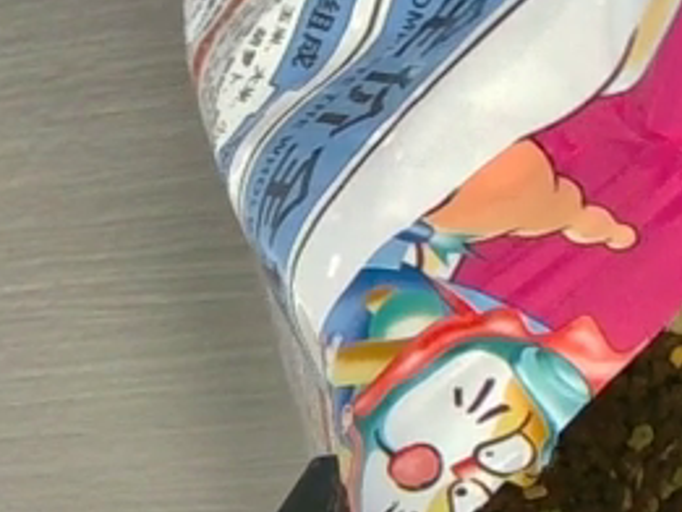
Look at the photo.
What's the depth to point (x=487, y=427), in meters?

About 0.109 m

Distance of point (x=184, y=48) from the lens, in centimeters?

About 44.6 cm

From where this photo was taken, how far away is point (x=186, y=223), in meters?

About 0.463 m

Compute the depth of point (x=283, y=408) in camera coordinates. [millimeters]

About 475 mm

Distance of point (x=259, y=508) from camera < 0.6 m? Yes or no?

Yes

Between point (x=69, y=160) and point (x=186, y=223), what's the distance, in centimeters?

About 5.4 cm

